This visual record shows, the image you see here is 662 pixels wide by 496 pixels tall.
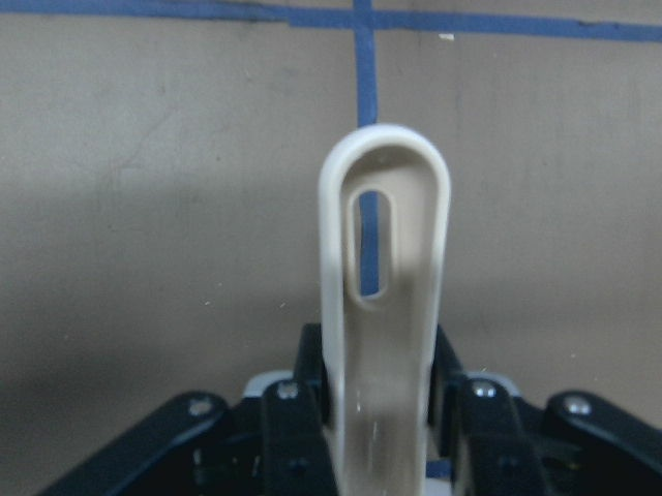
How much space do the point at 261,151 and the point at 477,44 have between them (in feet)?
0.421

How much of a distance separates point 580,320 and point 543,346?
2.7 cm

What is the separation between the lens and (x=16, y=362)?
0.222 m

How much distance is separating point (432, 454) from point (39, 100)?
9.60 inches

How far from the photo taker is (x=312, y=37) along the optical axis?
0.242 meters

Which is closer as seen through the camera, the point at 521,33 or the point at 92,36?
the point at 92,36

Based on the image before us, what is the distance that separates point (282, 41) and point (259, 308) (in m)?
0.134

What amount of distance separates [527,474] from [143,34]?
9.42 inches

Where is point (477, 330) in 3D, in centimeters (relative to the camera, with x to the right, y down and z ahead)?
(7.7, 4.5, 25.9)

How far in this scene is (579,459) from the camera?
0.101 m

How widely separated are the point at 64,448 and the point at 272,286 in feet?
0.408

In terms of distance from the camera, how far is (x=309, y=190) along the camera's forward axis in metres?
0.244

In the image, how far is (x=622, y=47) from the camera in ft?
0.882

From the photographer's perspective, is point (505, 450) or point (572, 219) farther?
point (572, 219)

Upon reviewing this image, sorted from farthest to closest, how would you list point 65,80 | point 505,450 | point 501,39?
point 501,39
point 65,80
point 505,450

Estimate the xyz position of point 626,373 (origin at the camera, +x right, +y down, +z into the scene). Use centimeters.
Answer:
(16.7, 7.3, 27.3)

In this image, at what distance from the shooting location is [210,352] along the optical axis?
9.34 inches

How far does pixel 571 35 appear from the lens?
263 mm

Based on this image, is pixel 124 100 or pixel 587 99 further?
pixel 587 99

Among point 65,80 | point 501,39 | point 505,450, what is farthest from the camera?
point 501,39

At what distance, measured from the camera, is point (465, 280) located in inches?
10.14

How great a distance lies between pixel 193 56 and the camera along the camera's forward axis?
23.3 cm

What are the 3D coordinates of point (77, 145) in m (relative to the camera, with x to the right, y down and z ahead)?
(-0.122, -0.048, 0.225)
